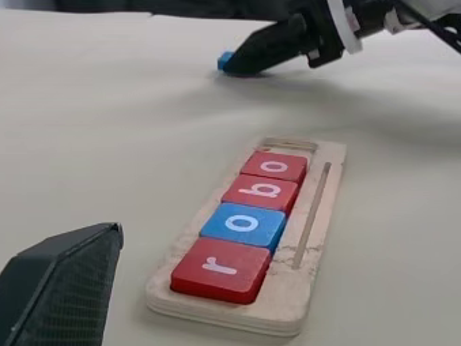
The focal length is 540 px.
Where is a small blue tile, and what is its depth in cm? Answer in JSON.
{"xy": [256, 226], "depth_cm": 22.7}
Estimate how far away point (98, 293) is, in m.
0.090
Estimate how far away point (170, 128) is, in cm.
36.0
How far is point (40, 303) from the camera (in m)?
0.067
